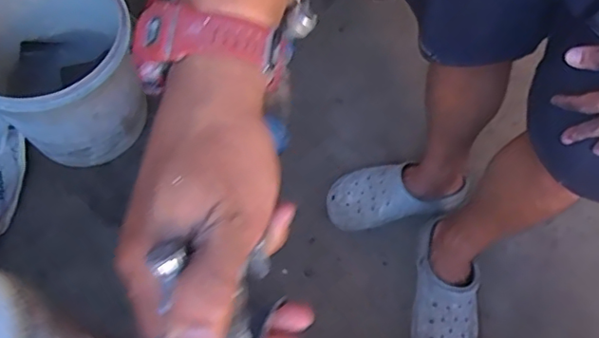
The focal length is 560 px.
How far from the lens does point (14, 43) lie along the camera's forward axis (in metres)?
1.02

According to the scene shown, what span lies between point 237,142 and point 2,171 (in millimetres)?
947

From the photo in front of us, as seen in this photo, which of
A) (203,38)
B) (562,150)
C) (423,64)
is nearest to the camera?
(203,38)

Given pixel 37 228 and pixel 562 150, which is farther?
pixel 37 228

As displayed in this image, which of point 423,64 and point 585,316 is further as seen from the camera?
point 423,64

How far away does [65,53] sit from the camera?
1.08 meters

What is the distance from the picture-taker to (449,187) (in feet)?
3.53

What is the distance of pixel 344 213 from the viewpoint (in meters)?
1.07

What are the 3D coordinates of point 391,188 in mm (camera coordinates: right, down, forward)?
(177, 37, 1082)

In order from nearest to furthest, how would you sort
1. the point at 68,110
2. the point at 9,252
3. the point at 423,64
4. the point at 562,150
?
the point at 562,150 < the point at 68,110 < the point at 9,252 < the point at 423,64

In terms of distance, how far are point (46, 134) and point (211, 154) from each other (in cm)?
81.6

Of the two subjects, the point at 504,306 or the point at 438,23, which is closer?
the point at 438,23

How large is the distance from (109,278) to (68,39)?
49.4cm

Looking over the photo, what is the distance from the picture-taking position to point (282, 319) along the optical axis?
0.986ft

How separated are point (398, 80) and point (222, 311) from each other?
3.797 ft

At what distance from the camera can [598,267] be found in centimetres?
109.4

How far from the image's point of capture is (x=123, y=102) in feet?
3.26

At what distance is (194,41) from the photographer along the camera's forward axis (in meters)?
0.26

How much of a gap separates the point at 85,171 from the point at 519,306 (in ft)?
2.91

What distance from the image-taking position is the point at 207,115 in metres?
0.25

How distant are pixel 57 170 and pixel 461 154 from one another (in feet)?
2.57

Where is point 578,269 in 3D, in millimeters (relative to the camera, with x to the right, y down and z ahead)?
(531, 190, 1090)

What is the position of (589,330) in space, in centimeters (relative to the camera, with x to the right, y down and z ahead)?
(53.7, 29.9, 106.6)
